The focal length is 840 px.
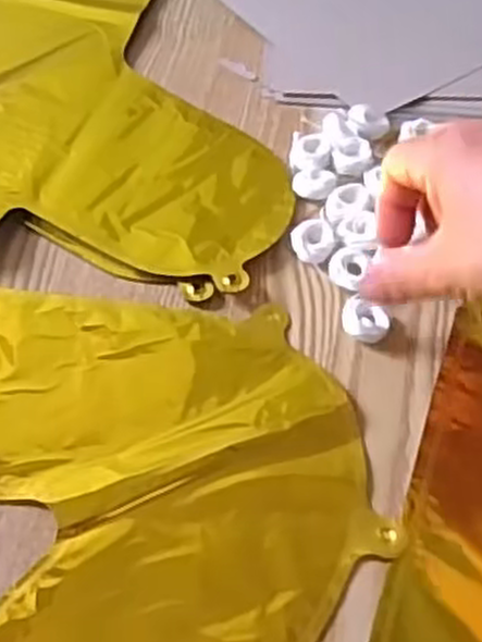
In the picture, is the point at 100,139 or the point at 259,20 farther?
the point at 259,20

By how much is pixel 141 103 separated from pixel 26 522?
0.243 m

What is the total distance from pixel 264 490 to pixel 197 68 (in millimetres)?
267

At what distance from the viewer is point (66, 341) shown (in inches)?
14.72

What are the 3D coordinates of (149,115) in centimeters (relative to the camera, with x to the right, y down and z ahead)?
(-5.1, -11.5, 46.0)

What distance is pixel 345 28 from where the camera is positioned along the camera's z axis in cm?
52.6

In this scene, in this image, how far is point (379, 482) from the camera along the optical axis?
35.0 cm

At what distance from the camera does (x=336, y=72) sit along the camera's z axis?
497mm

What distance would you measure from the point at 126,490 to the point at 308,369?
0.094 m

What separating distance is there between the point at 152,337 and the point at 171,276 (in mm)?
33

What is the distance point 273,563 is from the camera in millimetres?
328

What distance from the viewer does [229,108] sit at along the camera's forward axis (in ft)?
1.562

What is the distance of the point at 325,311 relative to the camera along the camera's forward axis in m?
0.398

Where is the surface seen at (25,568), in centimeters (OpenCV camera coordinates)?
(-8.0, 9.0, 31.8)

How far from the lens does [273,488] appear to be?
345 mm

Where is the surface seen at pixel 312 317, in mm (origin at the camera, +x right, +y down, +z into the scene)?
(33, -2, 396)

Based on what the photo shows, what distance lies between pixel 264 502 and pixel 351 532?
0.112ft

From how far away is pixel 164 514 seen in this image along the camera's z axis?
33.5 cm

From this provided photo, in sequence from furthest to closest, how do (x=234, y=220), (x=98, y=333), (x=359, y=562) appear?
(x=234, y=220) → (x=98, y=333) → (x=359, y=562)

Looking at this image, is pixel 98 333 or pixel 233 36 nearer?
pixel 98 333

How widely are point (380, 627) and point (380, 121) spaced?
0.262m

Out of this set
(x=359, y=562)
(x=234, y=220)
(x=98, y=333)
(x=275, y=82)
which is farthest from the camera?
(x=275, y=82)
